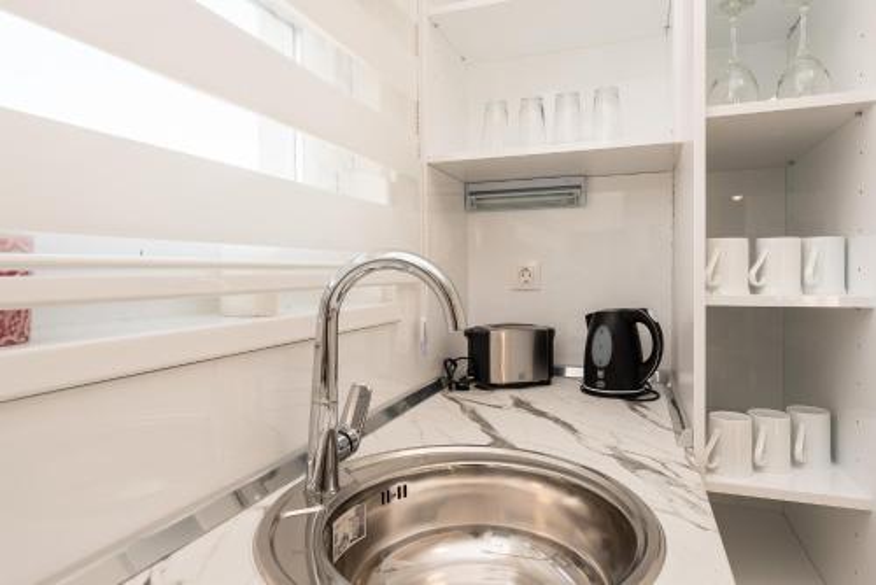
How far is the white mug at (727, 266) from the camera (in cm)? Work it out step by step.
Edge pixels: (727, 237), (727, 295)
True size ≈ 10.8 cm
Size in the image = 295 - 237 = 58 px
Focal length ≈ 550 px
Distance = focal length × true size / size in the image = 550 × 10.8 / 58 = 102.4 cm
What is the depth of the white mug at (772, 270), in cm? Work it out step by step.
Edge pixels: (776, 236), (776, 296)
True size ≈ 10.9 cm
Size in the image = 296 - 236 = 60 px
Distance = focal length × true size / size in the image = 550 × 10.9 / 60 = 99.9 cm
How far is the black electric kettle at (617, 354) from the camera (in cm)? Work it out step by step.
Edge pixels: (623, 308), (623, 398)
True size ≈ 22.3 cm
Size in the image = 398 - 308 = 90 px
Distance = focal length × true size / size in the image = 550 × 22.3 / 90 = 136.3 cm
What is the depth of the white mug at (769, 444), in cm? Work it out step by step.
Edge pixels: (767, 408), (775, 472)
True size ≈ 12.1 cm
Size in the image = √((775 - 767)² + (472 - 408)²) = 64 px
Distance = focal length × true size / size in the image = 550 × 12.1 / 64 = 104.0 cm
